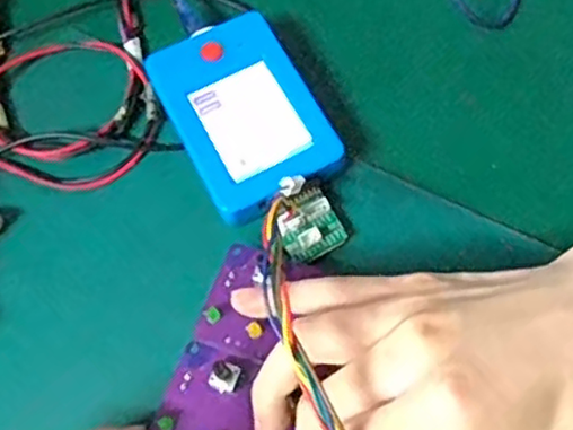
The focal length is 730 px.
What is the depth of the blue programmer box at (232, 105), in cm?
38.0
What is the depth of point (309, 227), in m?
0.35
